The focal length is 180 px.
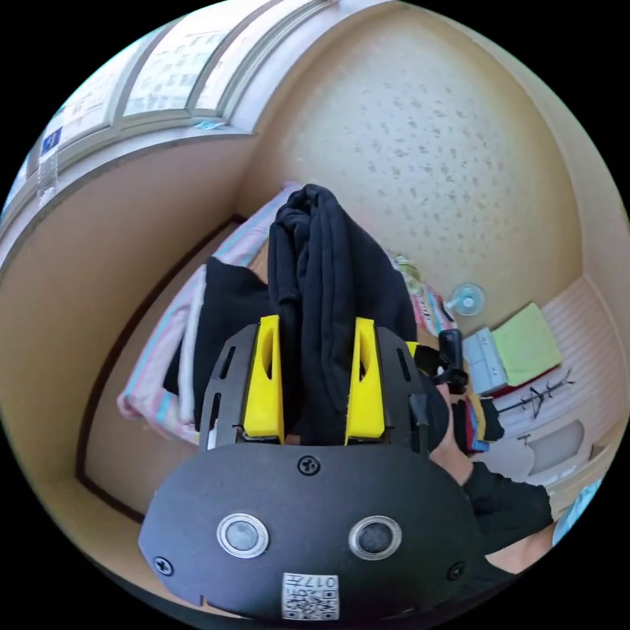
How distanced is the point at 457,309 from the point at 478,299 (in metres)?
0.231

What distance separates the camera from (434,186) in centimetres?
91.6

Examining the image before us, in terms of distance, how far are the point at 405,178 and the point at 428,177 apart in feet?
0.534

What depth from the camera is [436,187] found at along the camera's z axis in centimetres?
91.9

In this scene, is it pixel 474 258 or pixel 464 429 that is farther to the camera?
pixel 474 258

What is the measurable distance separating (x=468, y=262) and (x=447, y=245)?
319mm

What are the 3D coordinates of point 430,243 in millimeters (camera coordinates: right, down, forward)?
(904, -633, 1268)

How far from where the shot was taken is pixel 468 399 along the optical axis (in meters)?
0.809

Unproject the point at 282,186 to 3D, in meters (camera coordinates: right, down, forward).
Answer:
(-0.260, -0.953, 1.097)

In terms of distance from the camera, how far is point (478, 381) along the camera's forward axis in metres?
1.708

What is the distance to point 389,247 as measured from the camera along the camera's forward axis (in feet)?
4.487

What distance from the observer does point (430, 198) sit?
99.4cm

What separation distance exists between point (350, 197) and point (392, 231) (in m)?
0.417

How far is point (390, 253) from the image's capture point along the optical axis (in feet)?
4.469

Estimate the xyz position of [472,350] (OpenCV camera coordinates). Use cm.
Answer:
(204.3, 38.6, 193.3)

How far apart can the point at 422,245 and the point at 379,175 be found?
0.657 m

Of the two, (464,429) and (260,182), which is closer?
(464,429)

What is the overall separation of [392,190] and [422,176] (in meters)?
0.240

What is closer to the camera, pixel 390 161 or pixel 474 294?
pixel 390 161

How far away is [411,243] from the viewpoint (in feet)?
4.295

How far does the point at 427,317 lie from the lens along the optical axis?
1.235m
